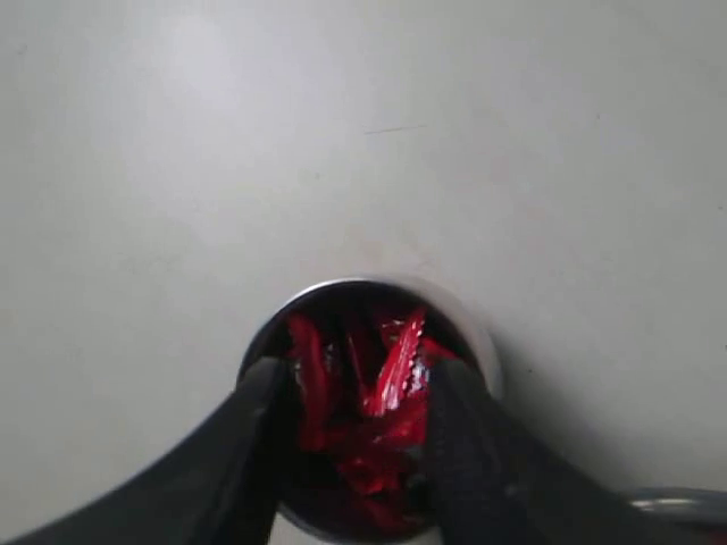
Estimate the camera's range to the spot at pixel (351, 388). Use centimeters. 15.5
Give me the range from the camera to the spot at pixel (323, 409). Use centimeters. 15.0
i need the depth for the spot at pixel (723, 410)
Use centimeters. 19.1
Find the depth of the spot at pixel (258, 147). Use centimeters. 24.3
